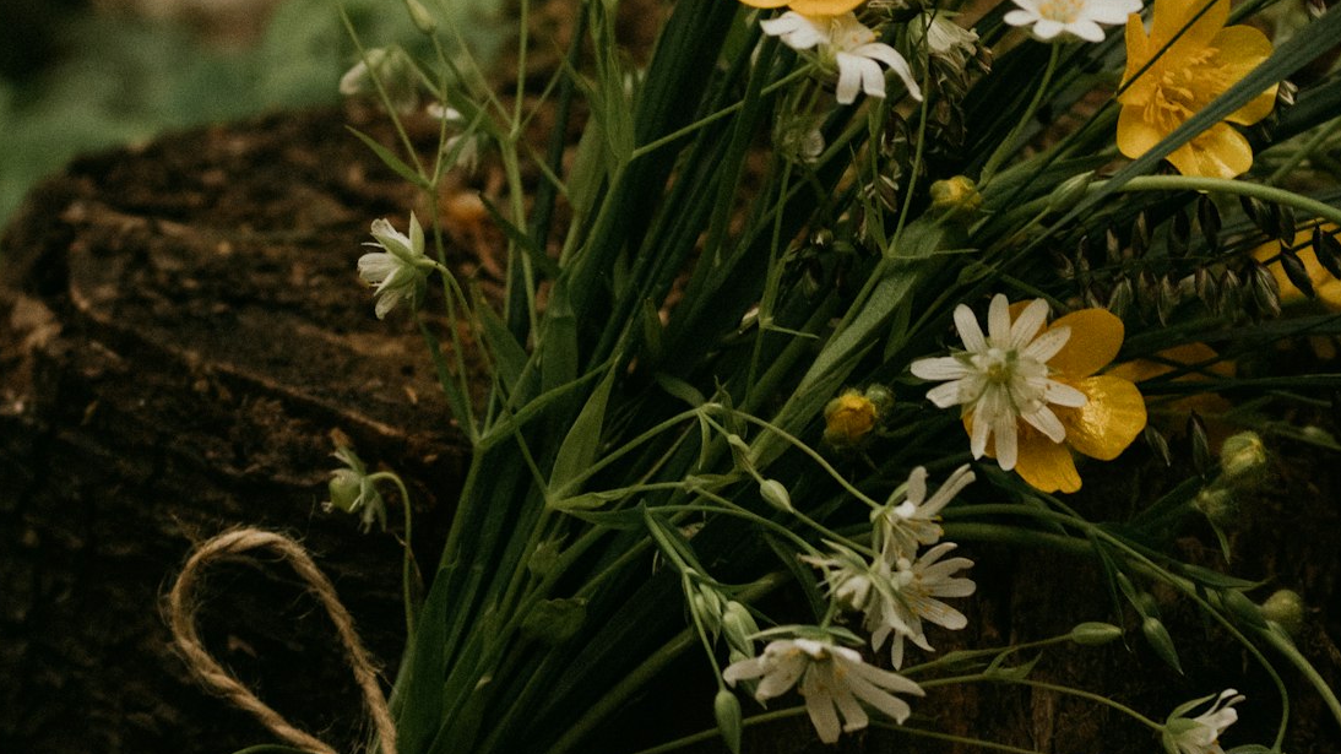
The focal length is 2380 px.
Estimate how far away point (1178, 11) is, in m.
0.296
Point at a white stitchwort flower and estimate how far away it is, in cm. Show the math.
Location: (829, 682)
Edges: (732, 661), (911, 705)
Span in the image = sqrt((911 - 732)^2 + (705 - 661)^2) = 184 px
Actual span ≈ 2.1 cm
Depth = focal length * actual span / span in the image = 2380 * 2.1 / 184 = 27.2 cm
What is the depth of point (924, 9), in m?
0.286
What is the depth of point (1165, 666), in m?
0.322
